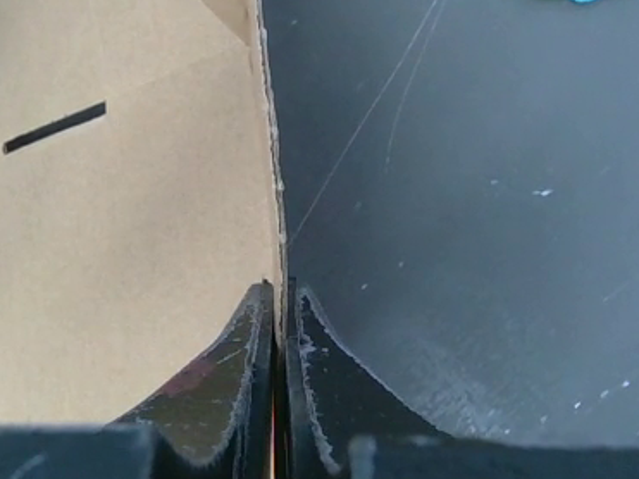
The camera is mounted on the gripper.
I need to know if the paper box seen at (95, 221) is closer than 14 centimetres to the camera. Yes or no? No.
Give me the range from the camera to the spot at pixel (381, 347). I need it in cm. 26.3
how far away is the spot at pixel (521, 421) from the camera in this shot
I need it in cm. 26.0
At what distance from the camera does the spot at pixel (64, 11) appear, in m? 0.211
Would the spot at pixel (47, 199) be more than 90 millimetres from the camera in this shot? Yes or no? Yes.
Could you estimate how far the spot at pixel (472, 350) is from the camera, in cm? 26.1
